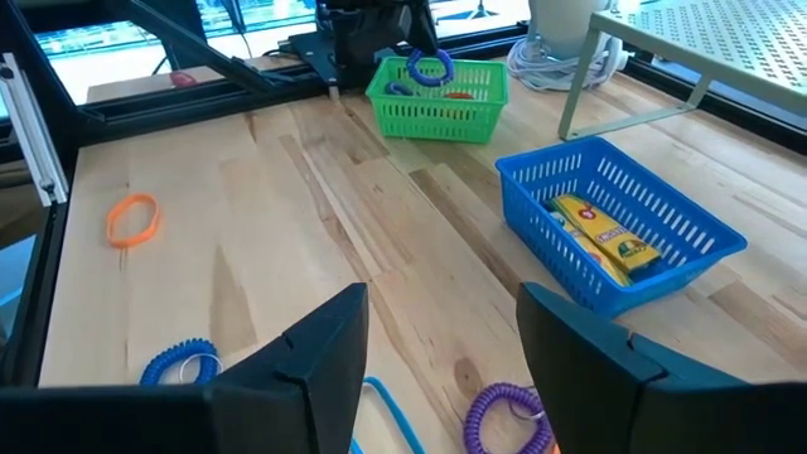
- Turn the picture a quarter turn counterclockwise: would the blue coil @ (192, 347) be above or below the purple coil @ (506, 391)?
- below
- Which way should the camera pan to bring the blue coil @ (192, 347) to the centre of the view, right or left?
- left
